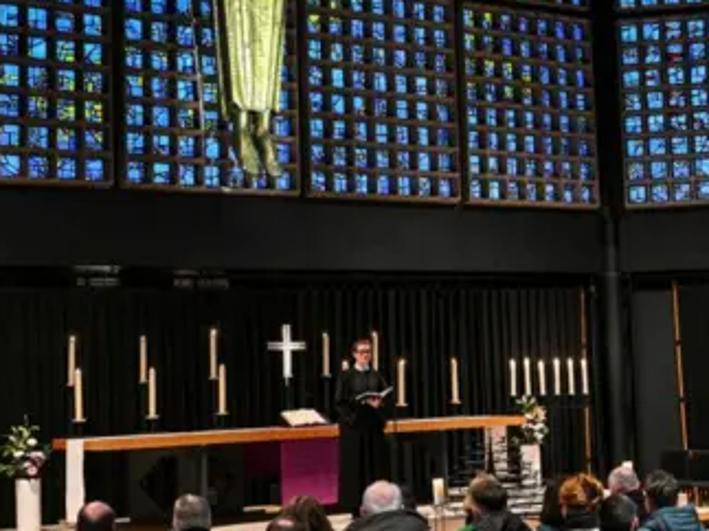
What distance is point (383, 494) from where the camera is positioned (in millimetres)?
7694

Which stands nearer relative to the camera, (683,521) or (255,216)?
(683,521)

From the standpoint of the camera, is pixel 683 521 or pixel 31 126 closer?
pixel 683 521

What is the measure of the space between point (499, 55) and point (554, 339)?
3.51 m

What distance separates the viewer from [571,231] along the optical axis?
56.5ft

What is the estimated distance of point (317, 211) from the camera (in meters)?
15.6

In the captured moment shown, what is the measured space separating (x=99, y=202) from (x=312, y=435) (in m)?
3.26

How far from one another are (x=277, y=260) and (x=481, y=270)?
8.62 ft

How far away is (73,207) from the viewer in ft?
46.4

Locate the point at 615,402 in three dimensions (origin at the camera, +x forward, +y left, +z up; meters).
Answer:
(17.25, -3.18, -1.68)

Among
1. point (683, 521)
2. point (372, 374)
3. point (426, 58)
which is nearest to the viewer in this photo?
point (683, 521)

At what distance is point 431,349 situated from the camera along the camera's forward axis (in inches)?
657

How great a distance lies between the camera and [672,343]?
17583 millimetres

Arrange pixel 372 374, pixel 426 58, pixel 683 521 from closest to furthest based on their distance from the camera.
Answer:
pixel 683 521
pixel 372 374
pixel 426 58

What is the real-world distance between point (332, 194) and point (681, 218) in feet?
14.9

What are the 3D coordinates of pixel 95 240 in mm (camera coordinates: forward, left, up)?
(14187, 2522, 252)

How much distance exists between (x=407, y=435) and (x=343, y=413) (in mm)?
2846

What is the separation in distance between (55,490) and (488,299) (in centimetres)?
553

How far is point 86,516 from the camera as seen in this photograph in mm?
7311

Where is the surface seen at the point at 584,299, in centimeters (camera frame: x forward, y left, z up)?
(1757, -286, -43)

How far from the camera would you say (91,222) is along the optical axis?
46.6 ft

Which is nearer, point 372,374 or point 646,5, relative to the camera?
point 372,374

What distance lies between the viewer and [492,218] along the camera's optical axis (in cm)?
1668
